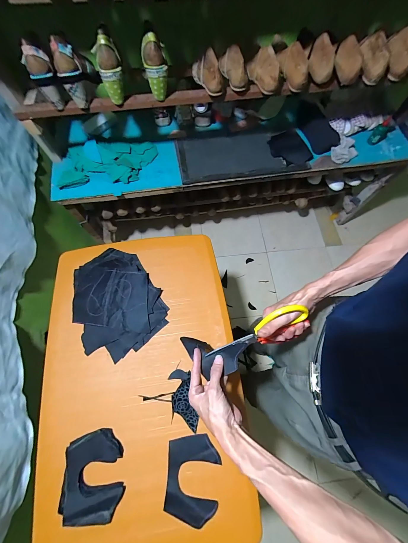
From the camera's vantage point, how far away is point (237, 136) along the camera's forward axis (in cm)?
102.5

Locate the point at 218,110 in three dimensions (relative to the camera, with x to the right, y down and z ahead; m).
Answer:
(0.060, -0.689, 0.987)

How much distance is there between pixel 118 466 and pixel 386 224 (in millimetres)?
1965

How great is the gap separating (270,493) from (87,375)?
0.479 m

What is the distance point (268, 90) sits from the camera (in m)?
0.745

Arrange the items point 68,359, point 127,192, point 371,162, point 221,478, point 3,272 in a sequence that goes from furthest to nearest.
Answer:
1. point 371,162
2. point 127,192
3. point 3,272
4. point 68,359
5. point 221,478

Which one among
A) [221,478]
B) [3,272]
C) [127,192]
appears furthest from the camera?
[127,192]

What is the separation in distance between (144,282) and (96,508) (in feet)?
1.640

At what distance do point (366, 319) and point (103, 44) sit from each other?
2.806 feet

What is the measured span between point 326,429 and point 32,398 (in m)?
0.884

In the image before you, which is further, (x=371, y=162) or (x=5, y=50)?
(x=371, y=162)

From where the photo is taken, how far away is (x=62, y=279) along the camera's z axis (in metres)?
0.682

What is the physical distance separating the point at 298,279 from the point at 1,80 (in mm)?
1559

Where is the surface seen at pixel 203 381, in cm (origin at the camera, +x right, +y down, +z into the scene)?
(0.0, 22.6, 47.2)

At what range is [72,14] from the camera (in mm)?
533

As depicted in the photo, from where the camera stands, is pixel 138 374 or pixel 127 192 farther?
pixel 127 192

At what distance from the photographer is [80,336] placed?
62.3 cm

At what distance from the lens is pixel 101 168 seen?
934mm

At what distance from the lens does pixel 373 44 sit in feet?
2.520

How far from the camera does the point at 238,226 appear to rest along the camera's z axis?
1585 mm

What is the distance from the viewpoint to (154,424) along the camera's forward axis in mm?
546

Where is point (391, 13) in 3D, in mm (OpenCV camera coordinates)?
(740, -1020, 909)

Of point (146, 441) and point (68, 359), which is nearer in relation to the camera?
point (146, 441)
